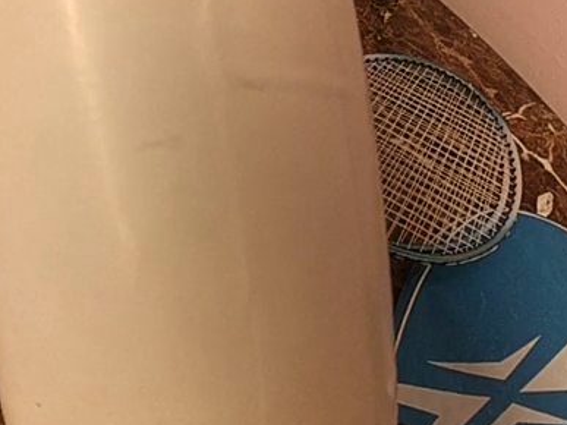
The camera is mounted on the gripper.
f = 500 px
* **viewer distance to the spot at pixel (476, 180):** 0.408 m
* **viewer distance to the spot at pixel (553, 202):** 0.433 m
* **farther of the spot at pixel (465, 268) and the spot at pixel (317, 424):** the spot at pixel (465, 268)
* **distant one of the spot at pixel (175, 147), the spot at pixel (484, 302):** the spot at pixel (484, 302)
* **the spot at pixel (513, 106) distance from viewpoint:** 0.511 m
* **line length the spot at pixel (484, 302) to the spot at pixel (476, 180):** 0.116 m
